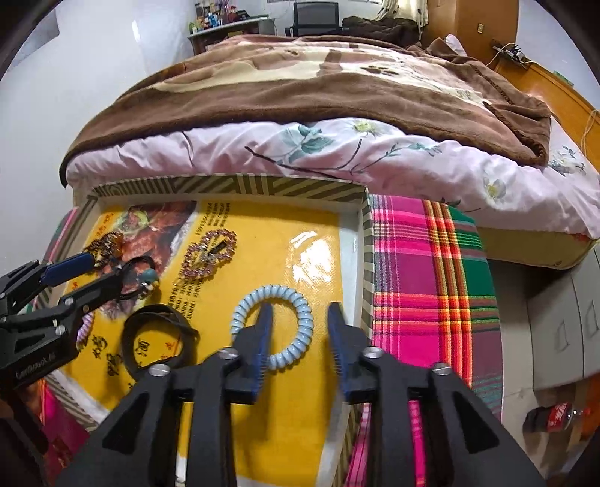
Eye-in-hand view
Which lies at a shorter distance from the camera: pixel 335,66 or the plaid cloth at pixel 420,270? the plaid cloth at pixel 420,270
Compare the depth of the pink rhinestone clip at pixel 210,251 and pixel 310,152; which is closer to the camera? the pink rhinestone clip at pixel 210,251
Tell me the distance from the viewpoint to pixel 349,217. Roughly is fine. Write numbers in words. eighteen centimetres
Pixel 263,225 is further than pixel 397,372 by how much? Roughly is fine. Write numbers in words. twelve centimetres
